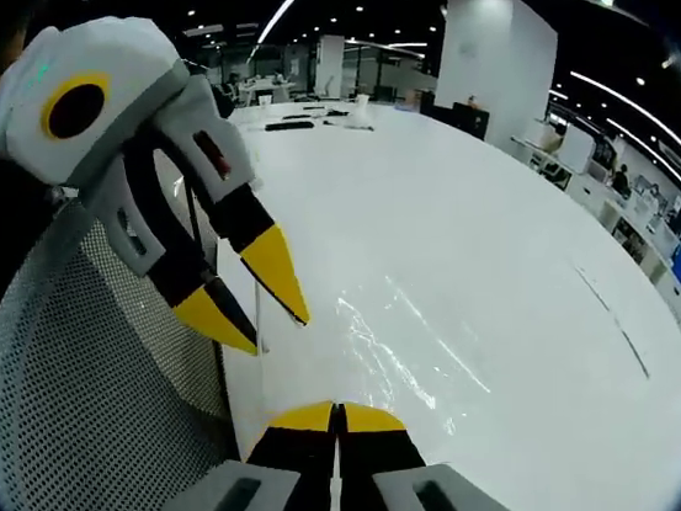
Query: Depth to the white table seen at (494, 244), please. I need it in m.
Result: 0.369 m.
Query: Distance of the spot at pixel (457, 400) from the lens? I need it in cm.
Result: 18.0 cm.
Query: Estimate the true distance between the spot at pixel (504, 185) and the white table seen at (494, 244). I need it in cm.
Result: 37.5 cm.
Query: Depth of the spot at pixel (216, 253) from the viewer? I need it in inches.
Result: 11.9 in.
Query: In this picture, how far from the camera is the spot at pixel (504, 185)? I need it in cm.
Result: 61.4 cm.
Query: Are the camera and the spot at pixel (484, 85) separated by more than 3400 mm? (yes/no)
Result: No.
